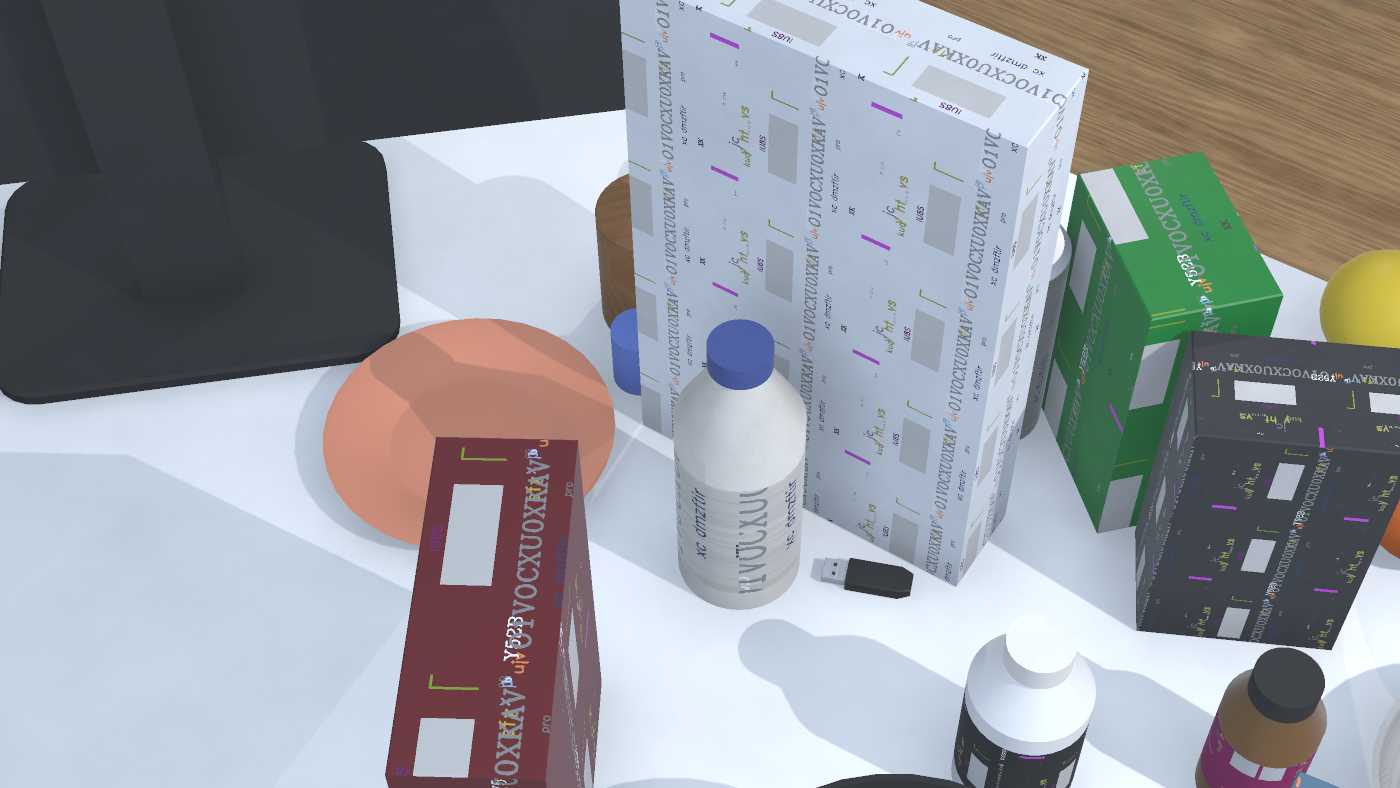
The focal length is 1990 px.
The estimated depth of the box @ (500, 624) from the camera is 75.4 cm.
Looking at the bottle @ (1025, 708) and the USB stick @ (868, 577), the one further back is the USB stick.
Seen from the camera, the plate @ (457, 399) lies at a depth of 106.6 cm.
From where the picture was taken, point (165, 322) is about 109.4 cm away.
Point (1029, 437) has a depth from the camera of 105.1 cm.
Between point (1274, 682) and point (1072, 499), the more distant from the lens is point (1072, 499).
